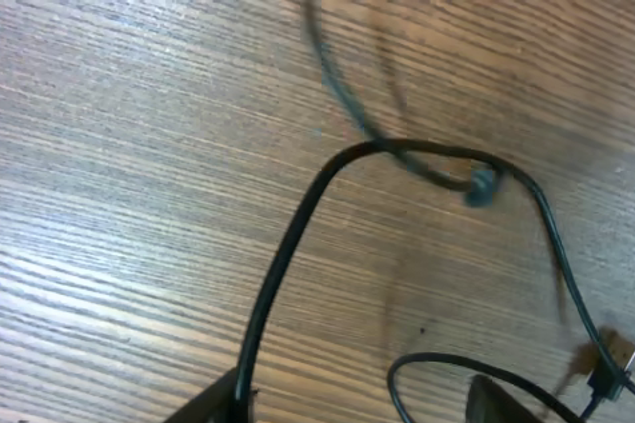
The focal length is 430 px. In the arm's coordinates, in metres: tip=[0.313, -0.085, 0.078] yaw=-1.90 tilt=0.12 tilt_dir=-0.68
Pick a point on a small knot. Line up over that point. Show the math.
Small knot: pixel (478, 184)
Spot straight below the gripper: (353, 249)
Offset right in the picture ~ 0.049 m
Offset up in the picture ~ 0.027 m
Picture right, in the arm's axes = (cos(yaw), sin(yaw)) = (cos(-1.90), sin(-1.90)) = (-0.323, -0.946)
Picture up, in the arm's axes = (-sin(yaw), cos(yaw)) = (0.946, -0.323)
Move = offset right * picture right + offset up * picture up = 0.049 * (-0.323, -0.946) + 0.027 * (0.946, -0.323) = (0.010, -0.055) m
Goal = tip + move = (0.313, -0.085) + (0.010, -0.055) = (0.323, -0.140) m
Distance to move = sqrt(0.010**2 + (-0.055)**2) = 0.056 m
Lined up before moving (within 0.02 m)? 0.056 >= 0.02, so no
